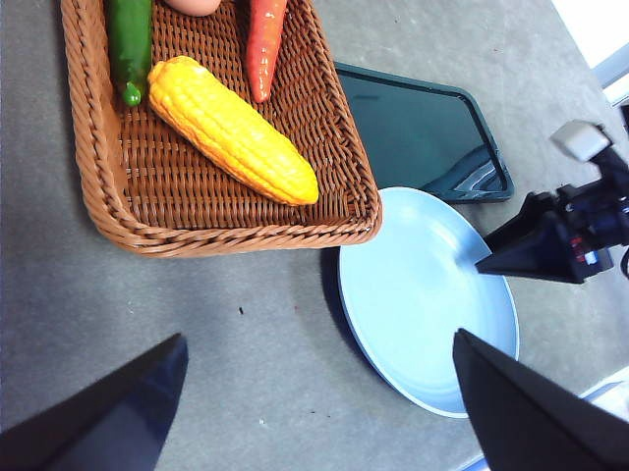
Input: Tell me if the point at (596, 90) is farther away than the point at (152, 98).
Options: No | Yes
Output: Yes
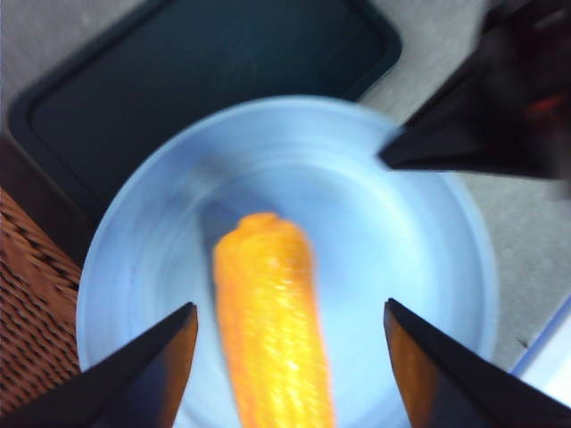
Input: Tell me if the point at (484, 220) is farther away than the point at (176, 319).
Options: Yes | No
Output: Yes
